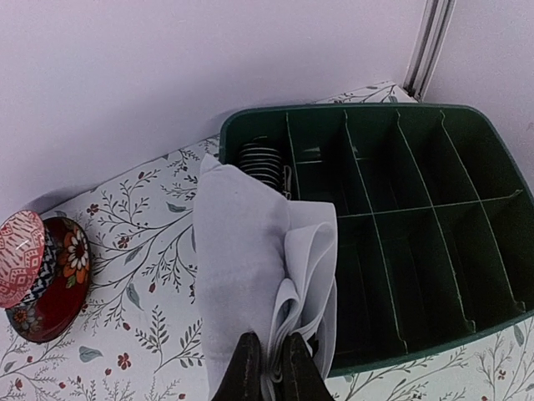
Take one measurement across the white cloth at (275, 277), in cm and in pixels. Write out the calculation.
Physical size ~ 5.6 cm
Endpoints: (197, 277), (333, 277)
Apparent size = 333 - 197 = 136 px
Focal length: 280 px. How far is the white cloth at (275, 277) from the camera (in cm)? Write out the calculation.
Depth = focal length * physical size / apparent size = 280 * 5.6 / 136 = 11.5 cm
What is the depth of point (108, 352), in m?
0.228
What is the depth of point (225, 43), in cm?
27.6
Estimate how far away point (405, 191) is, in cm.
27.3
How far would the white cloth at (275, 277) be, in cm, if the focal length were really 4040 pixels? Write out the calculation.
Depth = focal length * physical size / apparent size = 4040 * 5.6 / 136 = 166.4 cm
